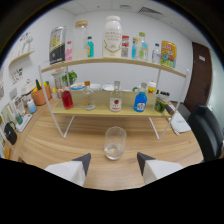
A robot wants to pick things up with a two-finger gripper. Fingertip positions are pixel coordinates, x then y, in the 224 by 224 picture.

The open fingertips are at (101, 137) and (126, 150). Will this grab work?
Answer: Yes

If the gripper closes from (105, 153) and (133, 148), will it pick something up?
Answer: No

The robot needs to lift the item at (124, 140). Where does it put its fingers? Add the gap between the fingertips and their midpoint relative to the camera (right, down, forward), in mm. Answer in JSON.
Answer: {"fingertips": [[102, 139], [128, 141]], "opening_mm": 83, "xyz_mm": [10, 87, 260]}

